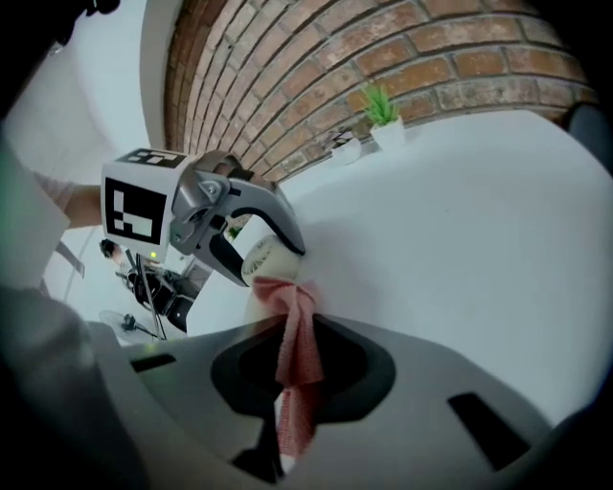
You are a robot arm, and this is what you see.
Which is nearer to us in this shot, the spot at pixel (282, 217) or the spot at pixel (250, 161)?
spot at pixel (282, 217)
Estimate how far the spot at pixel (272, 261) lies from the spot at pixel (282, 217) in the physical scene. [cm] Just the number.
5
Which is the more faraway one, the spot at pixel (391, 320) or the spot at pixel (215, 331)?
spot at pixel (215, 331)
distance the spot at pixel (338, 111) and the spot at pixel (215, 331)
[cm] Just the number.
52
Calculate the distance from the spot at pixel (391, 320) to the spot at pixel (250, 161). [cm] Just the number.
66
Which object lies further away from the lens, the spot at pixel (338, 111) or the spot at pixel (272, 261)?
spot at pixel (338, 111)
